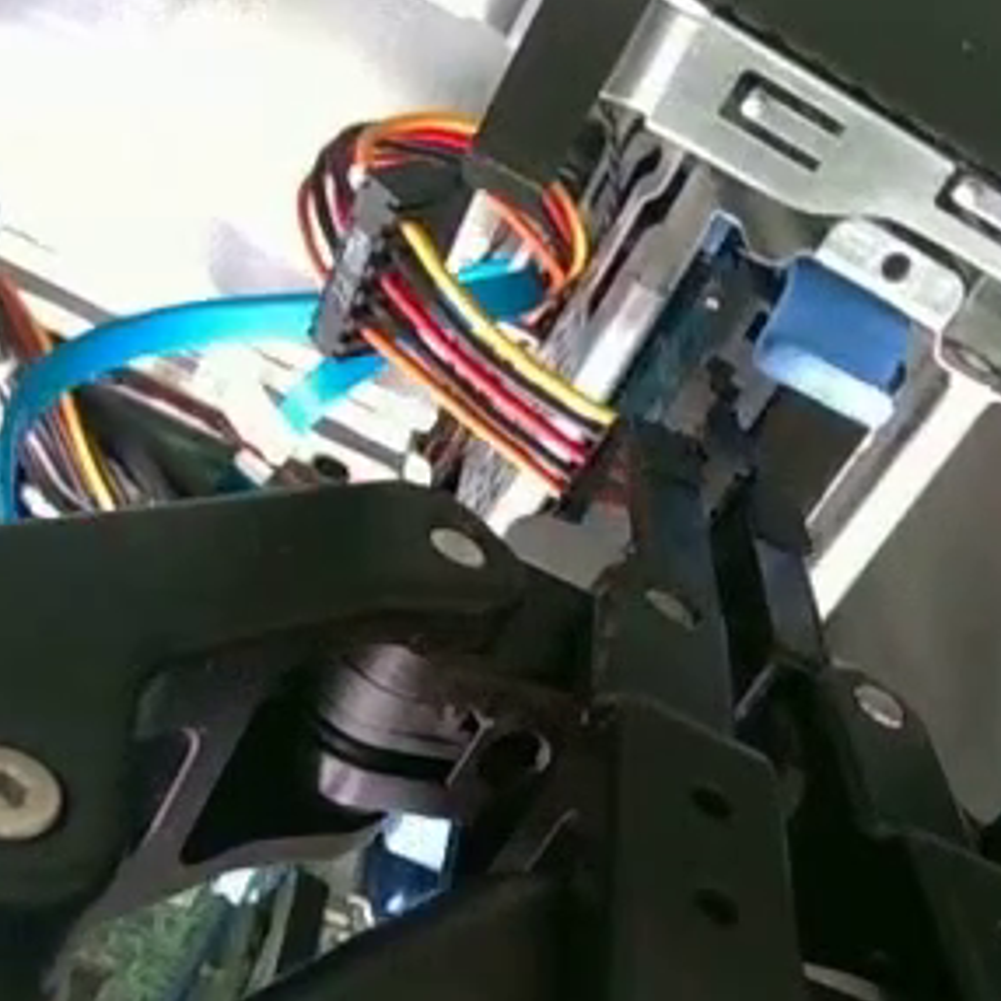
Operator: The disk at (x=827, y=348) width?
Robot: 0.017 m
